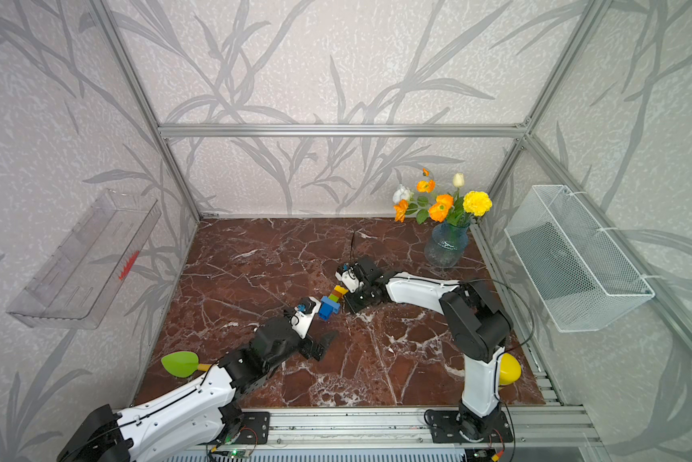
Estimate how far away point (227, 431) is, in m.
0.65
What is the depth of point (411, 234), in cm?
117.5
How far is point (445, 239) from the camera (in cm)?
99.4
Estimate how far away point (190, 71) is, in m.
0.84
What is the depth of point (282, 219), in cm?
123.4
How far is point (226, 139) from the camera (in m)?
1.01
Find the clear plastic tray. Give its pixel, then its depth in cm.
(78, 277), 68.6 cm
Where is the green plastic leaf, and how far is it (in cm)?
(182, 363), 84.7 cm
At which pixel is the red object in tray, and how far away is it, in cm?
(132, 259), 70.1 cm
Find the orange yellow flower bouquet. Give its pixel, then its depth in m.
(457, 209), 0.887 m
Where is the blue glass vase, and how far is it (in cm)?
(446, 243), 99.4 cm
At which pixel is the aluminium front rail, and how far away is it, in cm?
(310, 429), 76.3 cm
